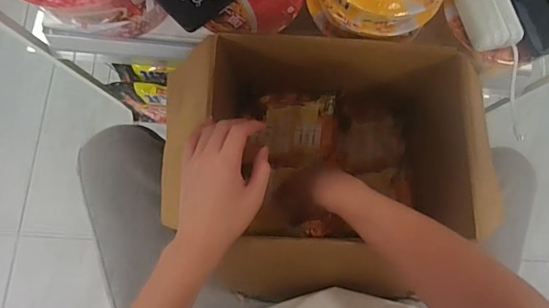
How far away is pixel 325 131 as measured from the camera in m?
0.63

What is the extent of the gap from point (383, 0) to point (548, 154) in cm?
94.8

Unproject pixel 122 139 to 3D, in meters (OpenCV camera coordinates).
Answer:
(-0.188, -0.021, 0.577)

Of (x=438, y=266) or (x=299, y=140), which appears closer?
(x=438, y=266)

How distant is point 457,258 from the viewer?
34.2 centimetres

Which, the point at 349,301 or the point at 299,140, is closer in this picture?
the point at 349,301

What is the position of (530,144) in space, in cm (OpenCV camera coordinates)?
(72.5, -2.4, 106.4)

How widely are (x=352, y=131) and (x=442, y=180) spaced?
20.5 centimetres

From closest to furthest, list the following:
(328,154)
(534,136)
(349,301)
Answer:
1. (349,301)
2. (328,154)
3. (534,136)

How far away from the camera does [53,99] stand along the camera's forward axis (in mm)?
1122

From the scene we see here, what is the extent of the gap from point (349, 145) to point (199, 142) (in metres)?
0.35

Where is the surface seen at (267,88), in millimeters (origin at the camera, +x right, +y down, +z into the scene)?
(-7, -102, 645)

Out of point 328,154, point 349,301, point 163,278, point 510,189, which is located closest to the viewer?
point 163,278

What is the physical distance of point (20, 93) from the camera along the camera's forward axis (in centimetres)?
114.1

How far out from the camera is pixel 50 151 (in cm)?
111.3

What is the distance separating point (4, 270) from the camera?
1.09 meters

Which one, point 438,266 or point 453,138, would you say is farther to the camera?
point 453,138

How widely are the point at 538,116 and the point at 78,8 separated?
42.89 inches

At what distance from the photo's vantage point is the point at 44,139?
1.12m

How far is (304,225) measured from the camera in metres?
0.58

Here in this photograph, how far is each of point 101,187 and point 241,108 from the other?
0.701 feet

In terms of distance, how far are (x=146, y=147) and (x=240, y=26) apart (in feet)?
0.64

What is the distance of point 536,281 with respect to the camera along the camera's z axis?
106.0 cm
